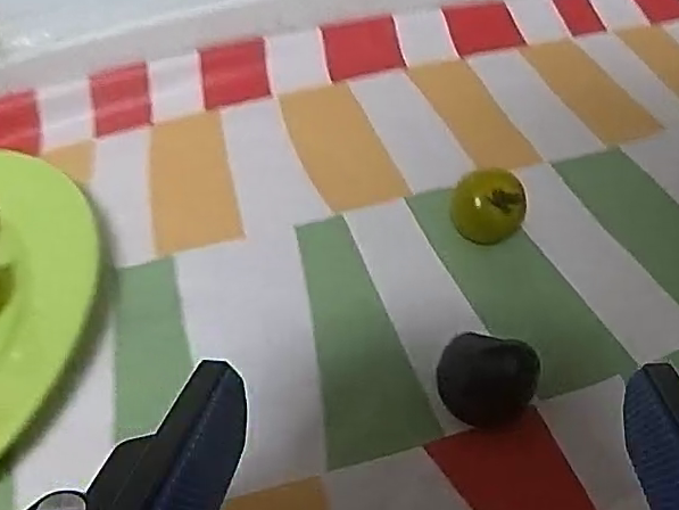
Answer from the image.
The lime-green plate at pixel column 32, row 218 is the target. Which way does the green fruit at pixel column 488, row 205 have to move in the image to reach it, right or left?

left

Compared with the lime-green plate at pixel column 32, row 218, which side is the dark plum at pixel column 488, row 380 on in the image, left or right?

right

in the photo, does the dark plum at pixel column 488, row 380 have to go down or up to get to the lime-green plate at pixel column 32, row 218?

up

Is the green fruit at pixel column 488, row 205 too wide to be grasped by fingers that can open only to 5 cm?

no

